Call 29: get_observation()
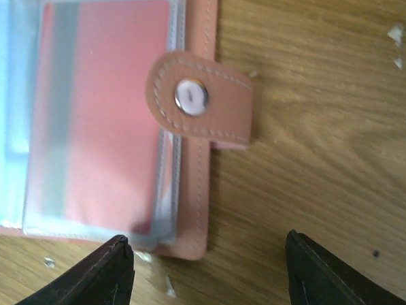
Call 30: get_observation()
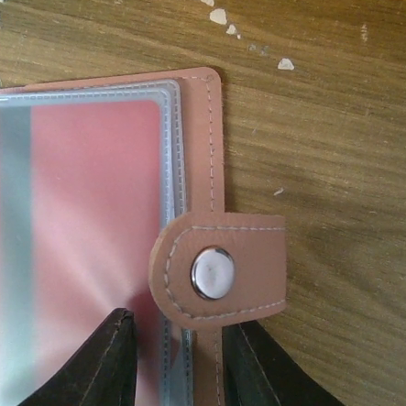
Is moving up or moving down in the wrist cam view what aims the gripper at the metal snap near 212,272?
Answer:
up
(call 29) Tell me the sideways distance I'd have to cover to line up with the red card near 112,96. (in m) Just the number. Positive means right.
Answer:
-0.037
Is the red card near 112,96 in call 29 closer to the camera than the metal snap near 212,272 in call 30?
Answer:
No
